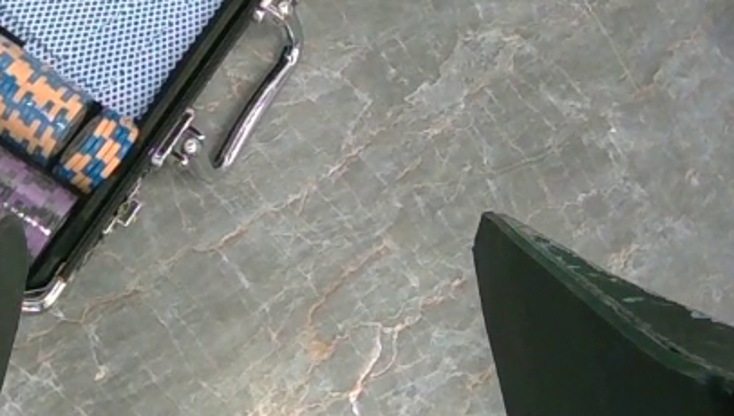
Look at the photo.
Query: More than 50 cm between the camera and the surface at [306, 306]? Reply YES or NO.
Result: NO
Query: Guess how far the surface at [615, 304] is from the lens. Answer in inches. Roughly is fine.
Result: Roughly 4 in
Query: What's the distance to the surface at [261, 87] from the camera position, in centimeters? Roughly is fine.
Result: Roughly 41 cm
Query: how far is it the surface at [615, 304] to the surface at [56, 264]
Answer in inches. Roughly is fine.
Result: Roughly 11 in
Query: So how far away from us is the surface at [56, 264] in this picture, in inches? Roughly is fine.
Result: Roughly 12 in
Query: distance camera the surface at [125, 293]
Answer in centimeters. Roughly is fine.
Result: Roughly 36 cm
